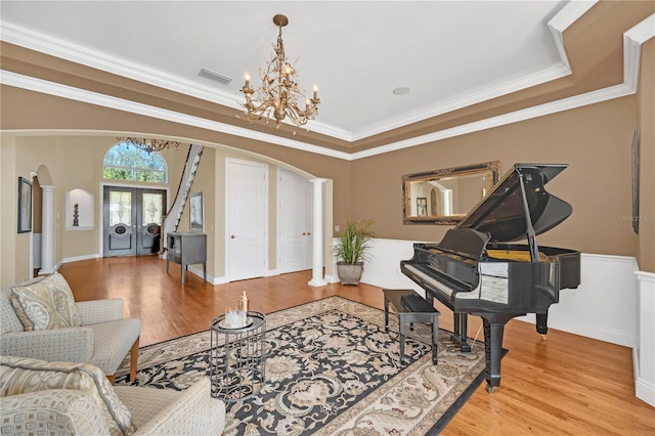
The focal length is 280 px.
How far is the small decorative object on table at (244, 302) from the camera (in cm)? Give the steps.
Edges: (244, 290), (243, 311)
Physical span ≈ 16.5 cm
Span in the image = sqrt((244 - 243)^2 + (311 - 290)^2) = 21 px
Depth = focal length * physical span / span in the image = 280 * 16.5 / 21 = 220.0 cm
